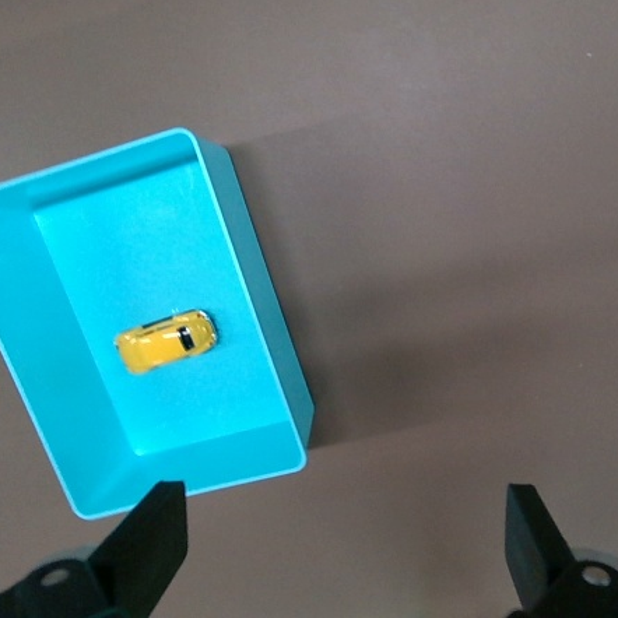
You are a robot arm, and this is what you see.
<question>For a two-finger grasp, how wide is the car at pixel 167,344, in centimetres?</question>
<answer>4.4 centimetres</answer>
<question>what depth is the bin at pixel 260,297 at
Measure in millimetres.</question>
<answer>503 millimetres</answer>
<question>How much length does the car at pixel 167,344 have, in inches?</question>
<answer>4.0 inches</answer>
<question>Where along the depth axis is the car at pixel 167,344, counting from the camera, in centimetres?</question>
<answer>54.5 centimetres</answer>
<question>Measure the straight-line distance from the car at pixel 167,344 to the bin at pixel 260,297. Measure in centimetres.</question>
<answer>12.2 centimetres</answer>
